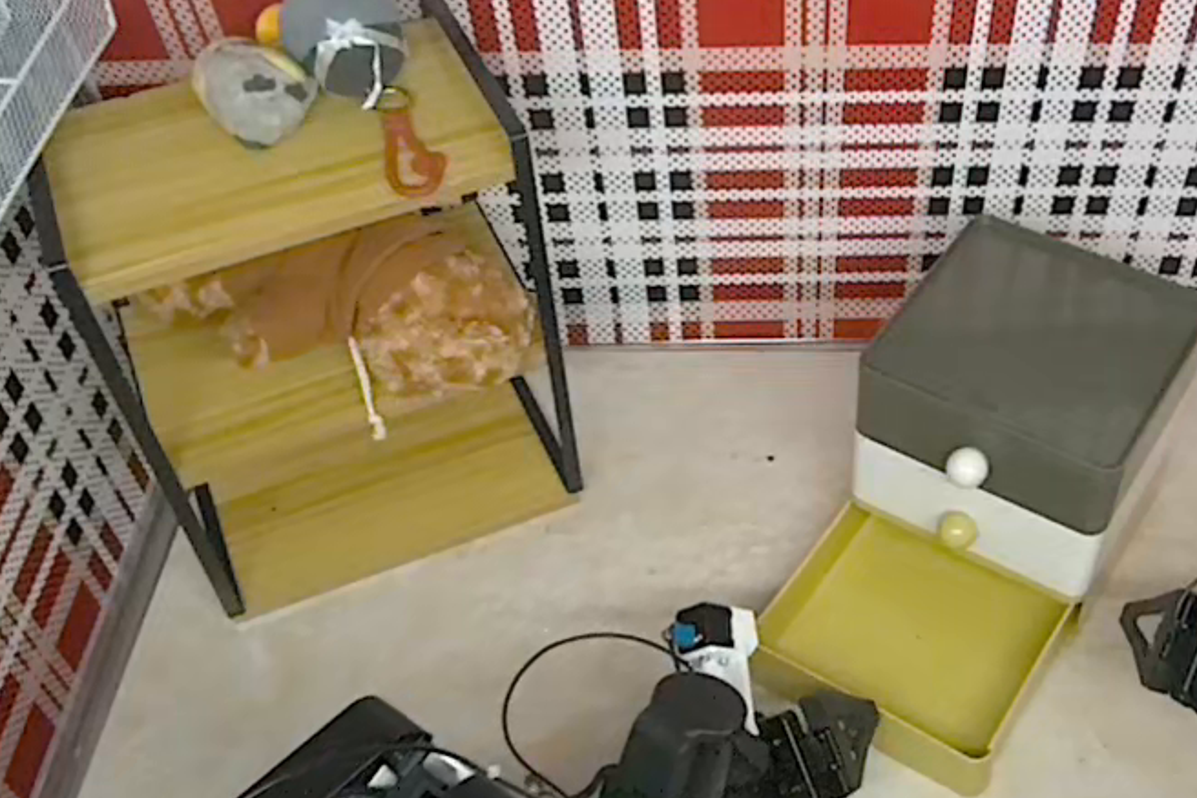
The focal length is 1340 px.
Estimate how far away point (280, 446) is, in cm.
95.2
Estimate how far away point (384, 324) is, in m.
0.91
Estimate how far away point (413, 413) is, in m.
0.96
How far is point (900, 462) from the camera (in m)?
0.98
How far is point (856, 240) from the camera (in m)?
1.21
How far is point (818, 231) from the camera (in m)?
1.21
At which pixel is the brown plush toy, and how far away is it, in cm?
(427, 307), 89.9 cm
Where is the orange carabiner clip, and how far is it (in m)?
(429, 174), 0.868 m
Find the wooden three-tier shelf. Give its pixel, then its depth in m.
(325, 366), 0.968 m
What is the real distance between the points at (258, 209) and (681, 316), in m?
0.49
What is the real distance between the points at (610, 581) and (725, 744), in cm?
35.4
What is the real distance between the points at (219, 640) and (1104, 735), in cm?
68.8
